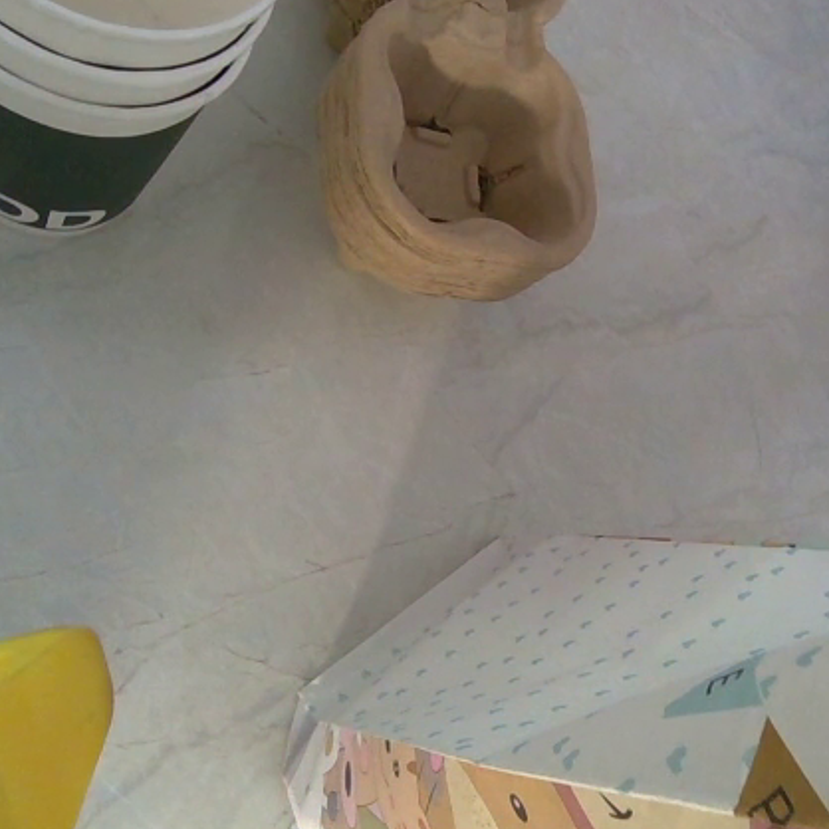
Measured sideways from the fingers, the position of the brown moulded cardboard carrier seen at 455,135 is 0.8 cm to the left.
For the fingers to point right at the brown moulded cardboard carrier seen at 455,135, the wrist-cam view says move up.
Moving straight along its axis, the tool tip reaches the level of the brown moulded cardboard carrier seen at 455,135 after 28.4 cm.
